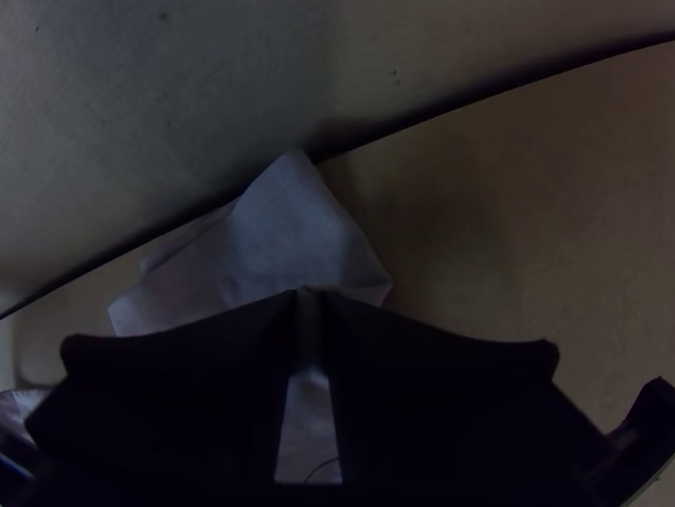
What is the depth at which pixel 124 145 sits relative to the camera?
0.374 ft

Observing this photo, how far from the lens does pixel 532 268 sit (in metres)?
0.11

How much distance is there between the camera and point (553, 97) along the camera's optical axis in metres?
0.11

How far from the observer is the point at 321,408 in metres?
0.12

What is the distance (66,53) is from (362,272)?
0.14m

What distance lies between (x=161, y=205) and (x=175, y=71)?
10.4 centimetres

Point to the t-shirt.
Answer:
(265,254)

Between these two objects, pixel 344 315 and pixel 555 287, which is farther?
pixel 555 287

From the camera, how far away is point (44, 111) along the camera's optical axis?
0.08 m

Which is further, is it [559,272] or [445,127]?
[445,127]

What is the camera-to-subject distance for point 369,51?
4.07 inches

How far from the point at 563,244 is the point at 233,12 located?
0.14 m

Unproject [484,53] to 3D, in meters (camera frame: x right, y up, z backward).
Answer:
(0.068, 0.086, -0.112)

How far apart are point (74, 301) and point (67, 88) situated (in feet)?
0.62

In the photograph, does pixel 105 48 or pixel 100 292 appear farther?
pixel 100 292

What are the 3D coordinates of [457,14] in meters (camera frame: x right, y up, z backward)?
(0.048, 0.087, -0.090)

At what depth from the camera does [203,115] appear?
4.54 inches

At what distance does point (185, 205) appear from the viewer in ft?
0.60
